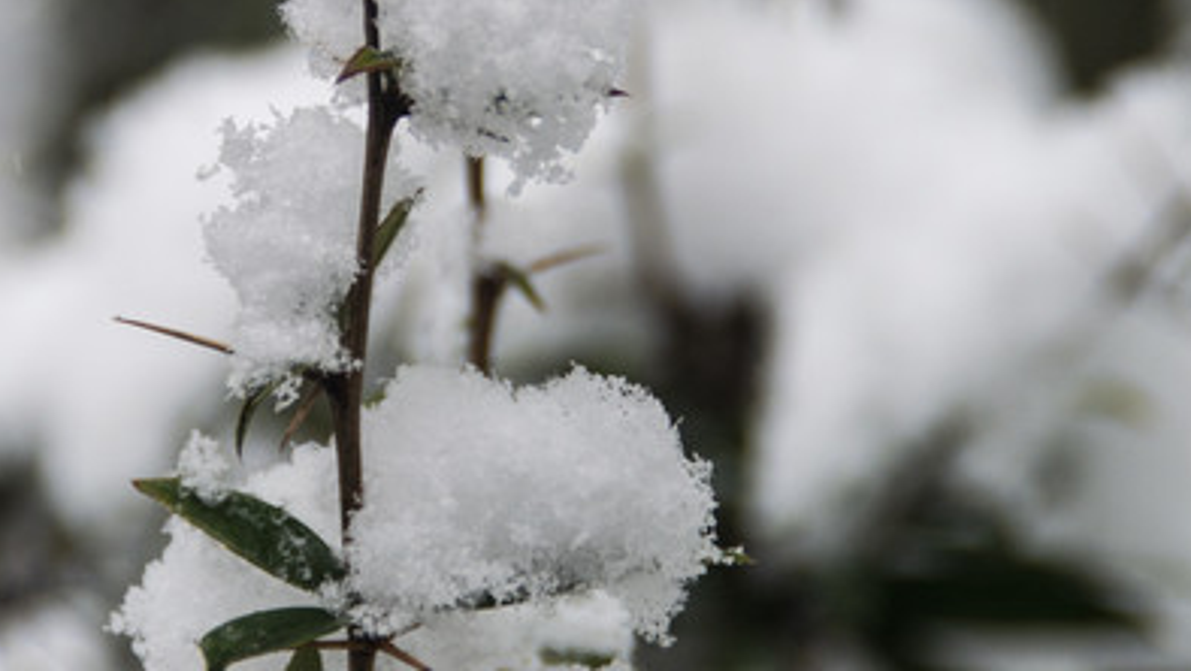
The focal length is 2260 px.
How far does the camera sit from the green leaf near (x=252, y=533)? 24.0 centimeters.
